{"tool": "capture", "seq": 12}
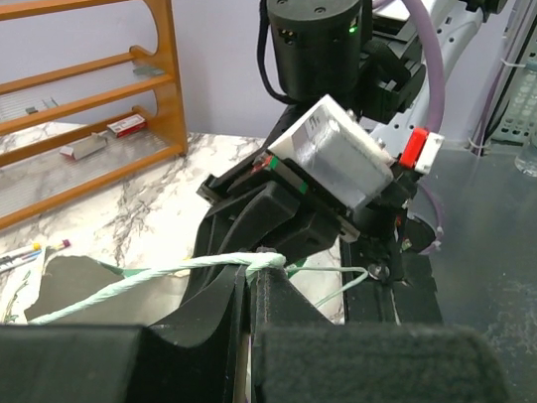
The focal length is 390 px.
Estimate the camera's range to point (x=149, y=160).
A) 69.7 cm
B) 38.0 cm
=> A)
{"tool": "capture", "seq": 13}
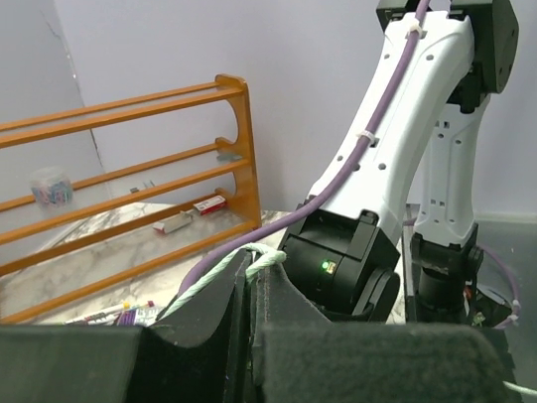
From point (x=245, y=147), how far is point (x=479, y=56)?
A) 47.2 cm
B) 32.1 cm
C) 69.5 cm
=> A)
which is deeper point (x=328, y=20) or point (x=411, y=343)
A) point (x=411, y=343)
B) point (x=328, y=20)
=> B)
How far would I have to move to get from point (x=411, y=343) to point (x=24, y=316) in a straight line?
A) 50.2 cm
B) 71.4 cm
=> B)
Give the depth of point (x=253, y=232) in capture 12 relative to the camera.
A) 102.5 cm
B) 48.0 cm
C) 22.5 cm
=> C)
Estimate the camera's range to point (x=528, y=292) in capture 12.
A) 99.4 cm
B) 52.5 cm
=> B)
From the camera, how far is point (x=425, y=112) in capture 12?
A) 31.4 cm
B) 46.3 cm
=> B)
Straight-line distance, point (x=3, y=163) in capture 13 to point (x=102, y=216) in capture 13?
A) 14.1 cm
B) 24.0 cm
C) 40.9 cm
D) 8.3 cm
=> B)
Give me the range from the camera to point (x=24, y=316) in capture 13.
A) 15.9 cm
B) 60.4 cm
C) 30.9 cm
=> B)
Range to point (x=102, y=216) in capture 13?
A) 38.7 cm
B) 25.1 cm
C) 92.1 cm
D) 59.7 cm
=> C)
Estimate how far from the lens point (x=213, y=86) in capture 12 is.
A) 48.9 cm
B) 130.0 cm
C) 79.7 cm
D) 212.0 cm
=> C)
